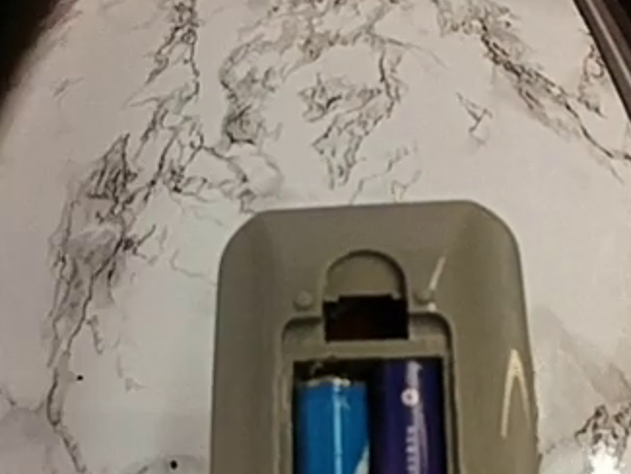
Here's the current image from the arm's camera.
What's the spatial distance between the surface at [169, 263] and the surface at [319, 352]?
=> 0.129 metres or so.
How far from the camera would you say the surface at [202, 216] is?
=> Estimated at 0.225 metres.
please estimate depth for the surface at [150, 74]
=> About 0.288 metres from the camera.
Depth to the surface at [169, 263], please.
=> Its depth is about 0.213 metres.
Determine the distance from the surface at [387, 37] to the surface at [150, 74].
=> Somewhere around 0.108 metres.
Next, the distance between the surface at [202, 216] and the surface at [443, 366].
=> Roughly 0.148 metres.
